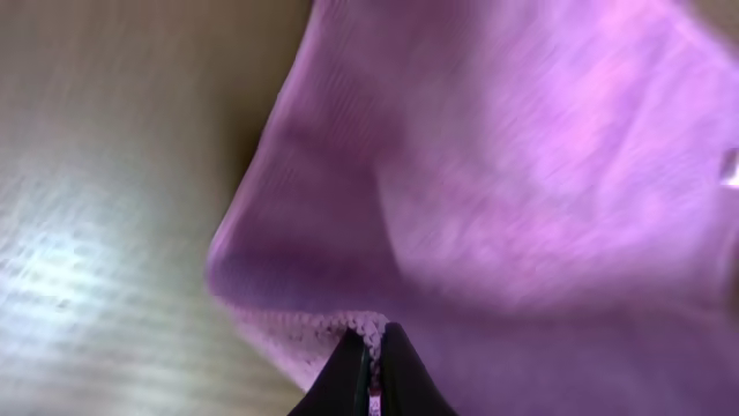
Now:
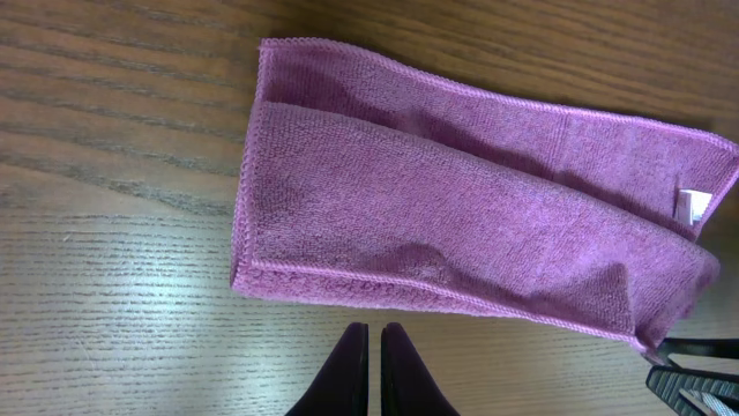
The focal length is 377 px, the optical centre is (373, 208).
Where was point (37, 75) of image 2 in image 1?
out of view
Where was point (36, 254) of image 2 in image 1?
out of view
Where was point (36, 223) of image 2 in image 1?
out of view
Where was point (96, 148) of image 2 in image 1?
out of view
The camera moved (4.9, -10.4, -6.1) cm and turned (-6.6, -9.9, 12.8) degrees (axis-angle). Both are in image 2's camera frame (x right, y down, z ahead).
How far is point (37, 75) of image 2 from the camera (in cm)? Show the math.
Same point in image 1: out of view, so can't triangulate
Depth ≈ 14.4 cm
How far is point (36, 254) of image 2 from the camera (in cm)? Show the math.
Same point in image 1: out of view, so can't triangulate
Depth ≈ 16.0 cm
